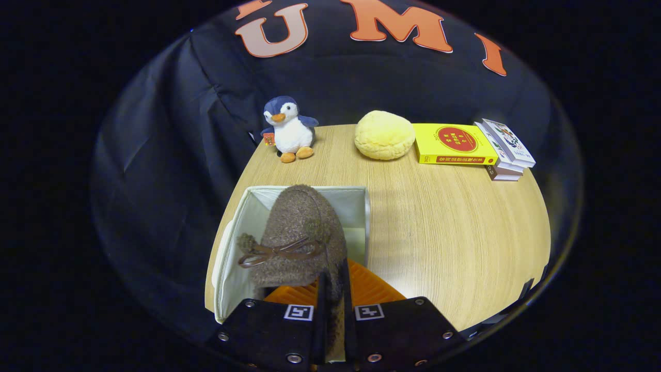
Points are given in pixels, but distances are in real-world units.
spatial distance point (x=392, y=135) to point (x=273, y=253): 388 mm.
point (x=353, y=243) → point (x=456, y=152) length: 398 mm.
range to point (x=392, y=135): 380 mm.
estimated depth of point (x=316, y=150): 539 mm.
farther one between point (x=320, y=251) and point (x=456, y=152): Point (x=456, y=152).
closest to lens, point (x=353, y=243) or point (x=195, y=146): Point (x=353, y=243).
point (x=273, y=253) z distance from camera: 120 mm.
